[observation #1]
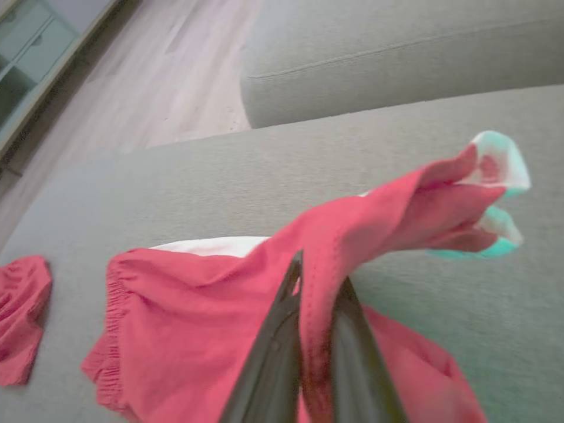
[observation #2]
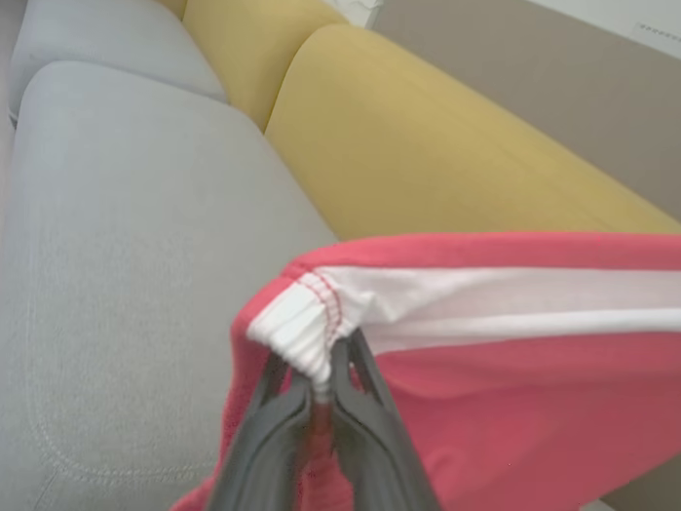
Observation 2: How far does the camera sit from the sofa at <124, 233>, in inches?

25.5

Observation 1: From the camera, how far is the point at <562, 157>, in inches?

7.1

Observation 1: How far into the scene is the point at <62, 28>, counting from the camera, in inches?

75.7

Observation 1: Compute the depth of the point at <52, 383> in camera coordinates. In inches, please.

11.2

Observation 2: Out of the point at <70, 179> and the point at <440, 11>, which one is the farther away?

point at <440, 11>

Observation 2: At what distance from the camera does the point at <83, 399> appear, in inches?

17.1

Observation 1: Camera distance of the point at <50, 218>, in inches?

18.7

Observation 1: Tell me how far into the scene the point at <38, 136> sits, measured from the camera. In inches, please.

75.9

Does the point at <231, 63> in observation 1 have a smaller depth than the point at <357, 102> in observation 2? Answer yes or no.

no

